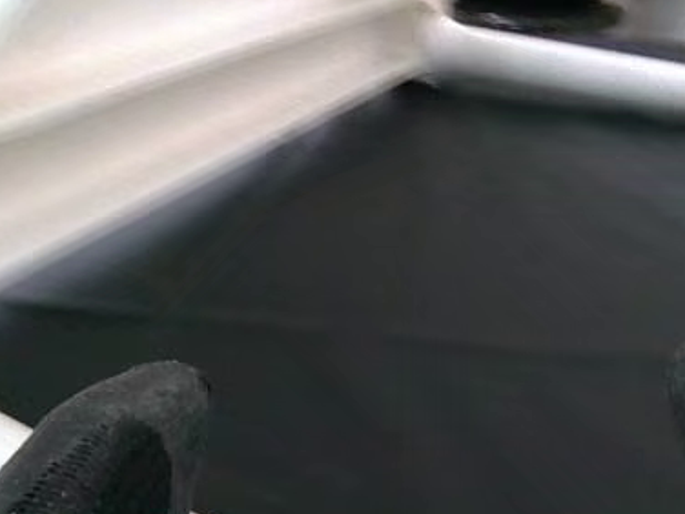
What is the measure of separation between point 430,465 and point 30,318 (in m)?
0.196

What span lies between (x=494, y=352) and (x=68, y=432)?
11.61 inches

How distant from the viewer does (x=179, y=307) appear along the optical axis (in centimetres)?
37.0

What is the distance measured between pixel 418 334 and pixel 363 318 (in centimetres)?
3.0

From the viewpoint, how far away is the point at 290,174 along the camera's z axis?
510mm

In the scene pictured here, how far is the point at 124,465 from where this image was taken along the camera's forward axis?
0.248 ft

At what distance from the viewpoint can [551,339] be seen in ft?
1.191

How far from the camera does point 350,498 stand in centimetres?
26.1

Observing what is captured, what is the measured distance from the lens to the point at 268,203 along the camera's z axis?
18.56 inches

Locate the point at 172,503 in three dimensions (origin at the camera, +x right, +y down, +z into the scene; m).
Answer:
(-0.020, 0.029, 0.087)

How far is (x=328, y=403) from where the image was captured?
315 mm

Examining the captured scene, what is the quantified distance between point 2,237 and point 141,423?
30.0cm

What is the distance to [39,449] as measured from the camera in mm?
74

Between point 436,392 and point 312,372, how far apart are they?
57mm

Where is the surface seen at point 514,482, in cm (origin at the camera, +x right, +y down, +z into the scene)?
(6.5, 8.5, 27.1)

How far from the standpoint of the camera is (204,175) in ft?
1.596

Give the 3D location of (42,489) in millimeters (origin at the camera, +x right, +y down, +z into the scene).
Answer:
(-28, 22, 69)
